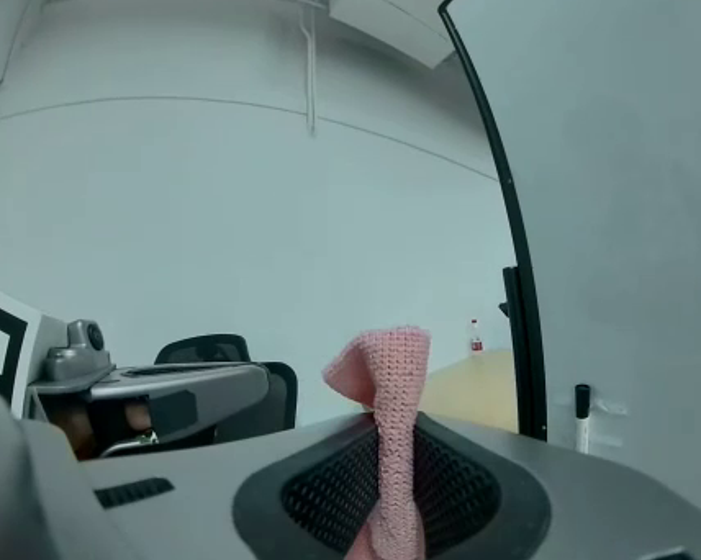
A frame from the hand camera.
**What's the camera's distance to the cloth at <388, 439>?**
0.083m.

**Is it more than 0.16m from the camera to the surface at <574, 397>?**
Yes.

**Assess if the surface at <428, 79> is at a larger distance from the camera than the marker at <582, 418>.**
Yes.

**In terms of distance to the camera, which is greater: the surface at <613, 398> or the surface at <333, 123>?**
The surface at <333, 123>.

